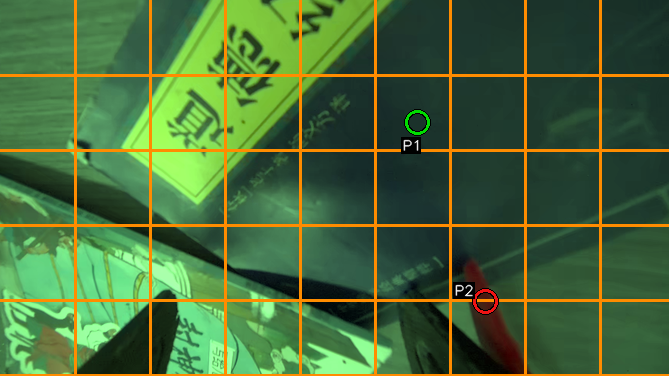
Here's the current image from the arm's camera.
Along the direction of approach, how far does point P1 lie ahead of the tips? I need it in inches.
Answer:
0.3 in.
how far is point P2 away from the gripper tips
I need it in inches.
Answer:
Point P2 is 2.2 in away.
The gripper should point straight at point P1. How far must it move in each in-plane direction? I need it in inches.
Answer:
Needs 1.2 in to the right and 2.5 in up to point at point P1.
